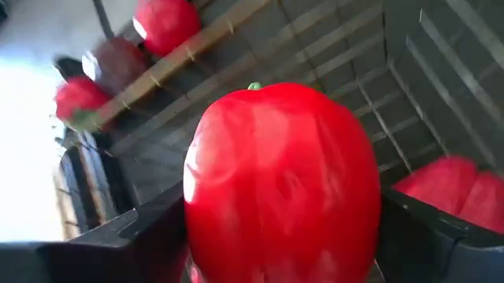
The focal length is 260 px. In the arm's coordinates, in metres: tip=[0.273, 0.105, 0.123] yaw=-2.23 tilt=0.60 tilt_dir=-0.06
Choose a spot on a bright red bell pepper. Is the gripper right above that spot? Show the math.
Bright red bell pepper: at (279, 185)
Spot straight below the gripper: (277, 188)
Offset right in the picture ≈ 0.012 m
Offset up in the picture ≈ 0.003 m
Picture right, in the arm's axes = (cos(yaw), sin(yaw)) = (cos(-2.23), sin(-2.23)) = (-0.612, -0.790)
Picture up, in the arm's axes = (-sin(yaw), cos(yaw)) = (0.790, -0.612)
Move = offset right × picture right + offset up × picture up = 0.012 × (-0.612, -0.790) + 0.003 × (0.790, -0.612) = (-0.005, -0.011) m
New position = tip + move = (0.273, 0.105) + (-0.005, -0.011) = (0.268, 0.094) m
Length of the move = √((-0.005)² + (-0.011)²) = 0.012 m
Lined up (within 0.02 m)? 0.012 < 0.02, so yes
